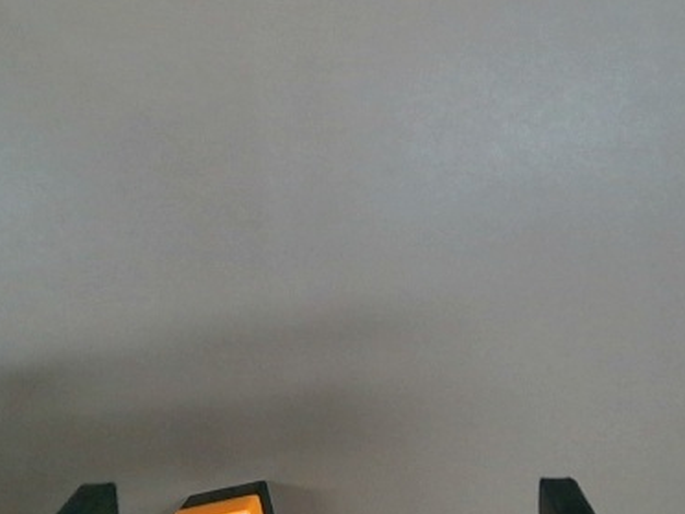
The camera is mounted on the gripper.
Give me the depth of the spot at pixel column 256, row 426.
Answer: 61.9cm.
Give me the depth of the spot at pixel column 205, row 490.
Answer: 62.8cm.
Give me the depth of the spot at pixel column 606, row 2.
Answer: 56.0cm.
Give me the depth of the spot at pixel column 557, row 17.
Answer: 56.6cm.
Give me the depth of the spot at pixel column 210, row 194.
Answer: 60.9cm.
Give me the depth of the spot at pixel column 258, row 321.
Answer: 61.2cm.
